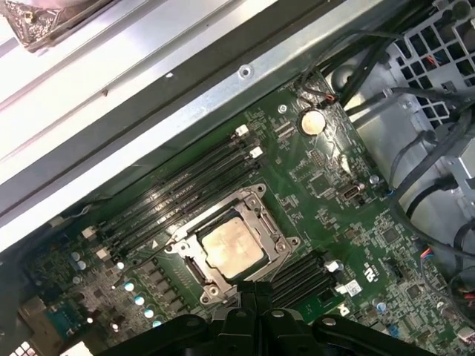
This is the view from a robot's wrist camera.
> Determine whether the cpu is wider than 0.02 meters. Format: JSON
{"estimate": true}
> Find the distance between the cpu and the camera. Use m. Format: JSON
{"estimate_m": 0.250}
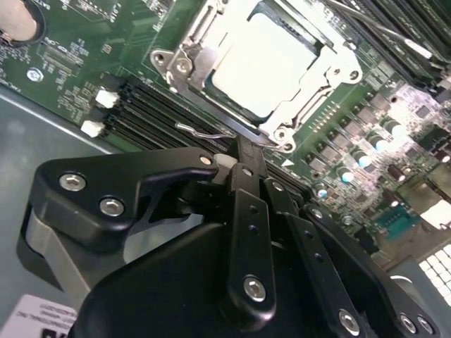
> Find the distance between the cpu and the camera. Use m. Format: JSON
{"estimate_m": 0.149}
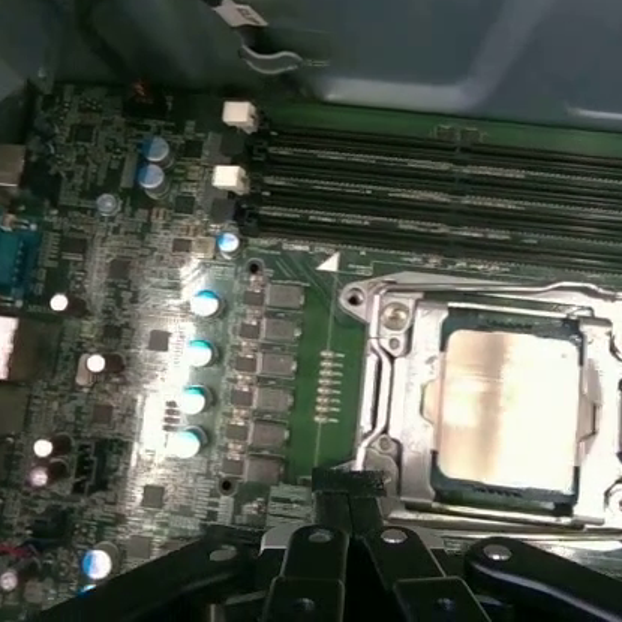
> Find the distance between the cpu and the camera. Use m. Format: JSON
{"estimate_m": 0.172}
